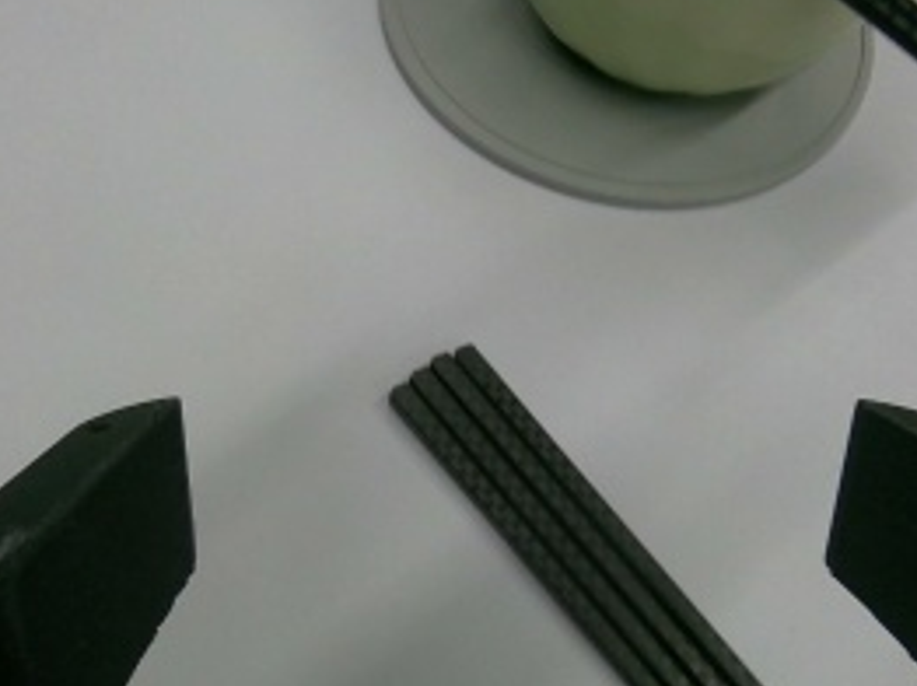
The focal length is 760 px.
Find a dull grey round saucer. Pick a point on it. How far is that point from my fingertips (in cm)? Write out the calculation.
Where the fingertips would meet: pixel (509, 435), depth ≈ 11.4 cm
Dull grey round saucer: pixel (617, 145), depth ≈ 22.0 cm
Ahead = object depth - fingertip depth = 22.0 - 11.4 = 10.6 cm
Right of the fingertips ≈ 4.1 cm
Down from the fingertips ≈ -7.7 cm
Total distance = √(ahead² + right² + down²) = √(10.6² + 4.1² + (-7.7)²) = 13.7 cm
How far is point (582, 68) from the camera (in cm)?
23.0
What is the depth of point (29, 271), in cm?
19.9
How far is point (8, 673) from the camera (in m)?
0.061
